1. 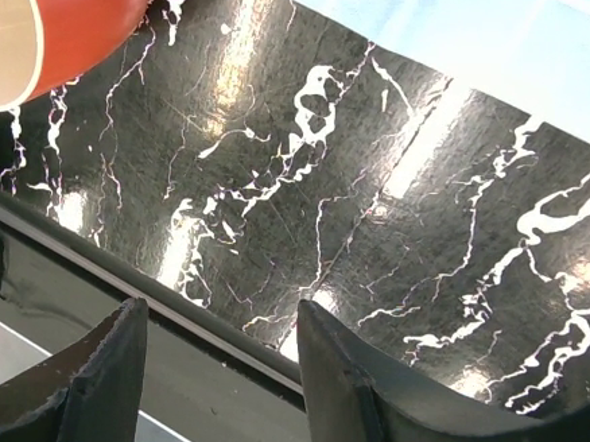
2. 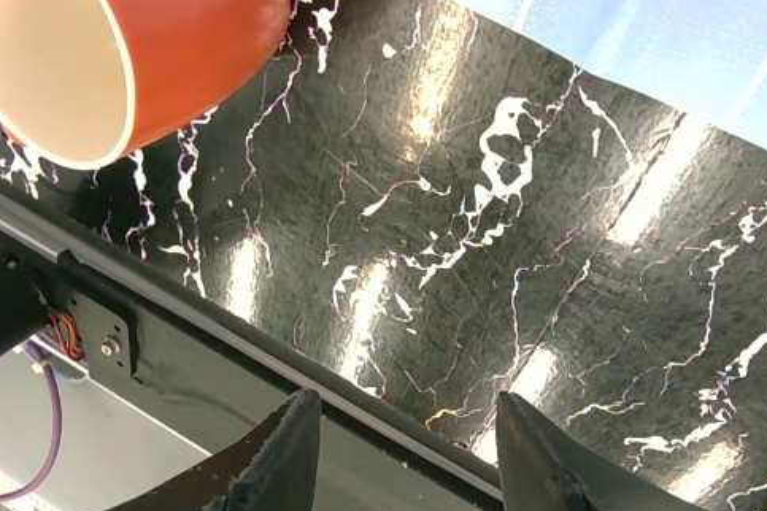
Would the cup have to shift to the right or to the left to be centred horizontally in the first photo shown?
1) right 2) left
1) right
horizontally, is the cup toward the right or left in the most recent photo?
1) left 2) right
1) left
